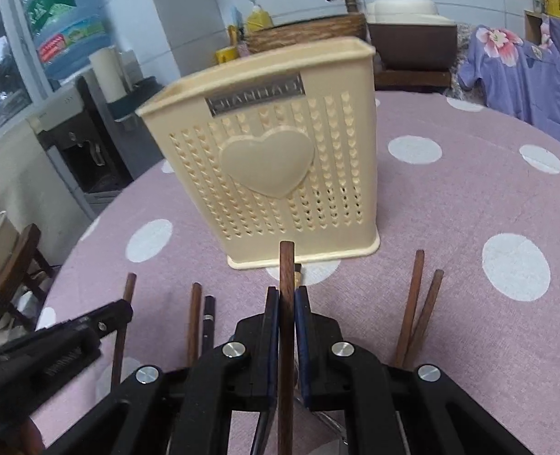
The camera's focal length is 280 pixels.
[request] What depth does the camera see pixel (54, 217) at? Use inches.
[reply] About 31.6 inches
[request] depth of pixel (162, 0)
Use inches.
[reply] About 24.4 inches
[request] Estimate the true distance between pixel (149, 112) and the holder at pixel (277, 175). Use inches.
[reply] About 3.5 inches
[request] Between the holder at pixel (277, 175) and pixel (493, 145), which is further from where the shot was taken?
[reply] Pixel (493, 145)
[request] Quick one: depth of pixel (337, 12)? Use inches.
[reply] About 32.3 inches
